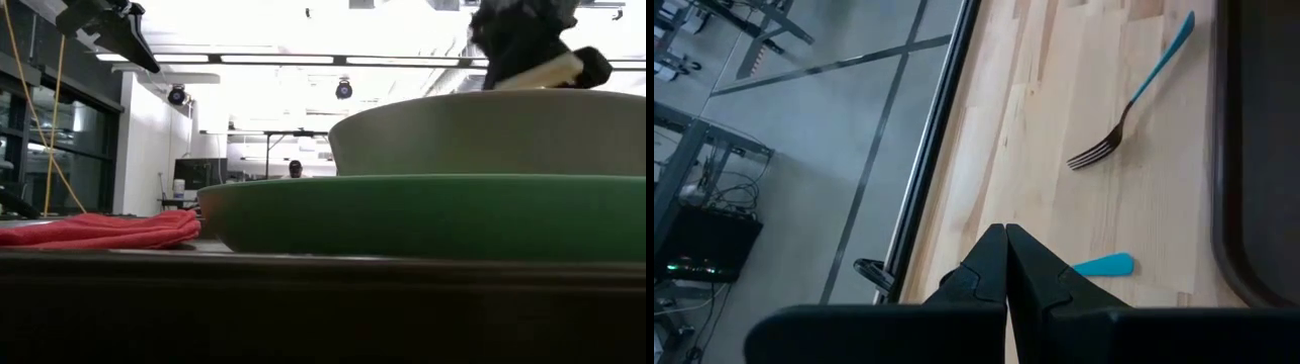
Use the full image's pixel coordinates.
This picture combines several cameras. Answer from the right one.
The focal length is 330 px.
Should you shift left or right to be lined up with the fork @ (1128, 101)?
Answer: Right
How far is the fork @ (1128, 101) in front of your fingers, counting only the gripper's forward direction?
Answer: 0.267 m
